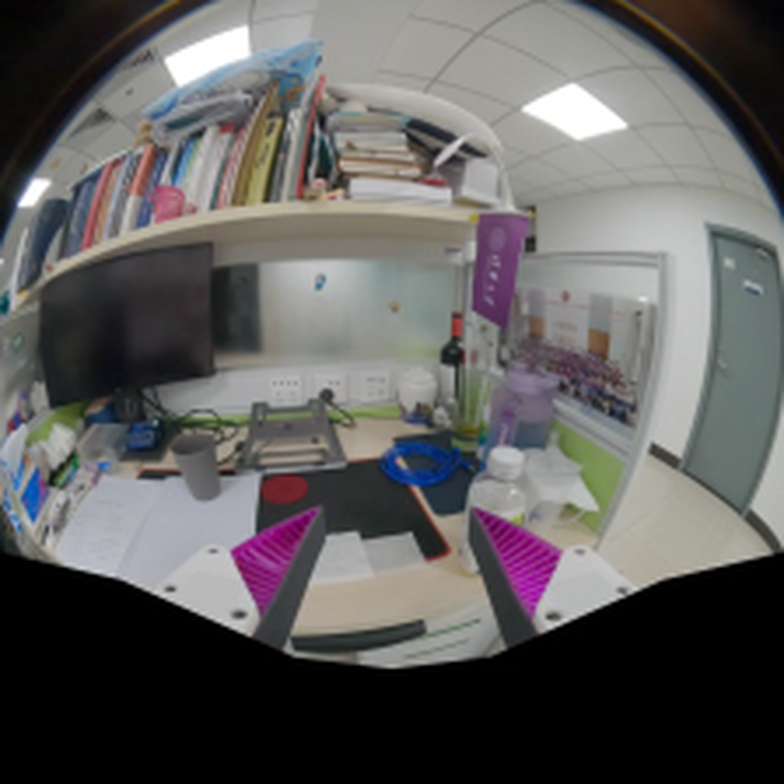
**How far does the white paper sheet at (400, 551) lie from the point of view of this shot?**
It's about 38.6 cm away.

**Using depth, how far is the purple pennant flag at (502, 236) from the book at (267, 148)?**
~47.6 cm

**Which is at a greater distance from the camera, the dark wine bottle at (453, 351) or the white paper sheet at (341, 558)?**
Looks like the dark wine bottle.

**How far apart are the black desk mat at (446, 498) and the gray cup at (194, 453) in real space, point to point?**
It's about 45.7 cm.

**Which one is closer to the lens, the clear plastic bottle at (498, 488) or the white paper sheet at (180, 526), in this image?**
The clear plastic bottle, it seems.

